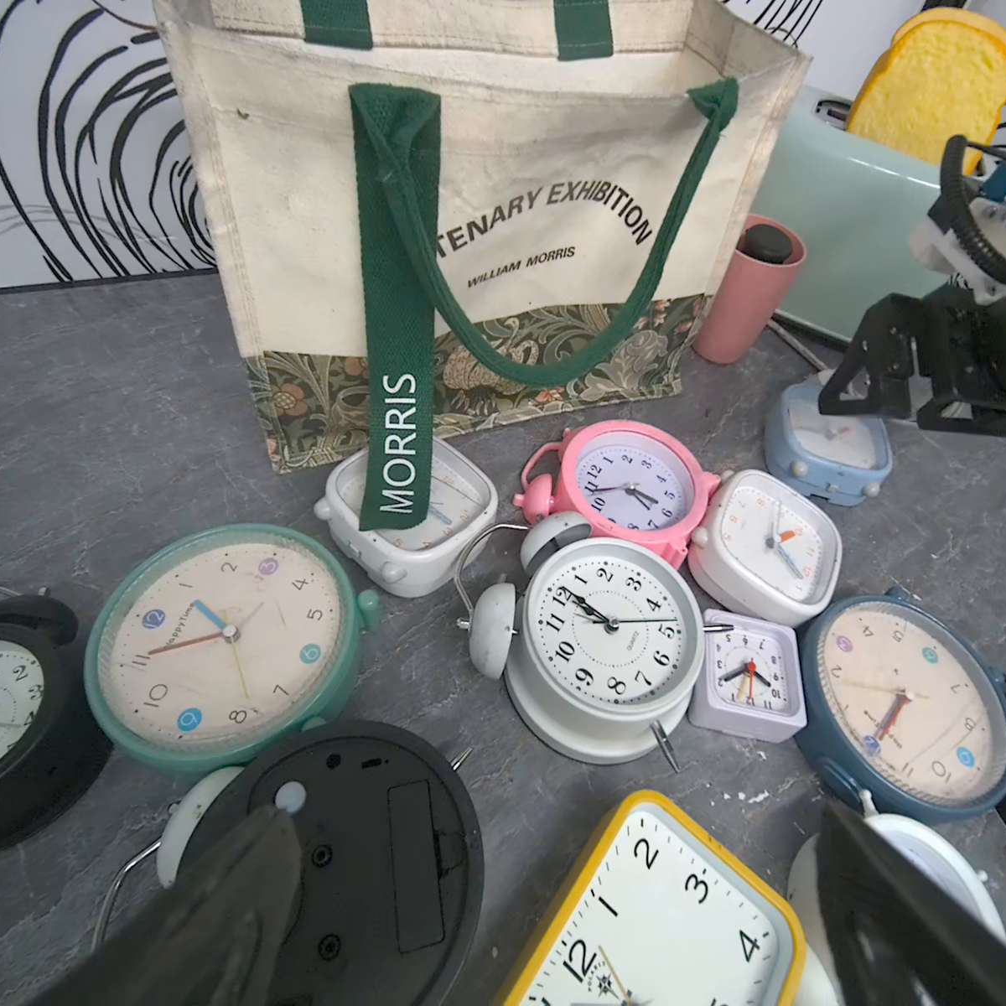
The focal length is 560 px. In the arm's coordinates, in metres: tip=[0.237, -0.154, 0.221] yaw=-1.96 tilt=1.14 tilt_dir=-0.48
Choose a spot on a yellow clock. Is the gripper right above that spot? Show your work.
Yellow clock: pixel (654, 915)
Going straight down, the gripper lands at: (479, 912)
Gap right in the picture ≈ 0.080 m
Gap up in the picture ≈ 0.002 m
Picture right, in the arm's axes = (cos(yaw), sin(yaw)) = (cos(-1.96), sin(-1.96)) = (-0.379, -0.925)
Picture up, in the arm's axes = (-sin(yaw), cos(yaw)) = (0.925, -0.379)
Move = gap right × picture right + gap up × picture up = 0.080 × (-0.379, -0.925) + 0.002 × (0.925, -0.379) = (-0.028, -0.075) m
Target = tip + move = (0.237, -0.154) + (-0.028, -0.075) = (0.209, -0.229) m
Length of the move = √((-0.028)² + (-0.075)²) = 0.080 m
Lined up (within 0.02 m)? 0.080 ≥ 0.02, so no
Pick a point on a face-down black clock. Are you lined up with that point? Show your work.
Face-down black clock: pixel (366, 862)
Going straight down, the gripper lands at: (479, 912)
Gap right in the picture ≈ -0.047 m
Gap up in the picture ≈ 0.015 m
Picture right, in the arm's axes = (cos(yaw), sin(yaw)) = (cos(-1.96), sin(-1.96)) = (-0.379, -0.925)
Picture up, in the arm's axes = (-sin(yaw), cos(yaw)) = (0.925, -0.379)
Move = gap right × picture right + gap up × picture up = -0.047 × (-0.379, -0.925) + 0.015 × (0.925, -0.379) = (0.032, 0.038) m
Target = tip + move = (0.237, -0.154) + (0.032, 0.038) = (0.269, -0.116) m
Length of the move = √(0.032² + 0.038²) = 0.050 m
Lined up (within 0.02 m)? 0.050 ≥ 0.02, so no
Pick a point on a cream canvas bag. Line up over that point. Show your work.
Cream canvas bag: pixel (496, 219)
Going straight down, the gripper lands at: (479, 912)
Gap right in the picture ≈ -0.023 m, ignoring height (the point only appears right of the landing spot because of the viewpoint)
Gap up in the picture ≈ 0.280 m
Picture right, in the arm's axes = (cos(yaw), sin(yaw)) = (cos(-1.96), sin(-1.96)) = (-0.379, -0.925)
Picture up, in the arm's axes = (-sin(yaw), cos(yaw)) = (0.925, -0.379)
Move = gap right × picture right + gap up × picture up = -0.023 × (-0.379, -0.925) + 0.280 × (0.925, -0.379) = (0.268, -0.085) m
Target = tip + move = (0.237, -0.154) + (0.268, -0.085) = (0.505, -0.239) m
Length of the move = √(0.268² + (-0.085)²) = 0.281 m
Lined up before the move (within 0.02 m)? 0.281 ≥ 0.02, so no
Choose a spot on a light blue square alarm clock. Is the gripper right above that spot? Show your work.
Light blue square alarm clock: pixel (832, 445)
Going straight down, the gripper lands at: (479, 912)
Gap right in the picture ≈ 0.257 m
Gap up in the picture ≈ 0.293 m
Picture right, in the arm's axes = (cos(yaw), sin(yaw)) = (cos(-1.96), sin(-1.96)) = (-0.379, -0.925)
Picture up, in the arm's axes = (-sin(yaw), cos(yaw)) = (0.925, -0.379)
Move = gap right × picture right + gap up × picture up = 0.257 × (-0.379, -0.925) + 0.293 × (0.925, -0.379) = (0.174, -0.349) m
Target = tip + move = (0.237, -0.154) + (0.174, -0.349) = (0.411, -0.503) m
Length of the move = √(0.174² + (-0.349)²) = 0.390 m
Lined up (within 0.02 m)? 0.390 ≥ 0.02, so no
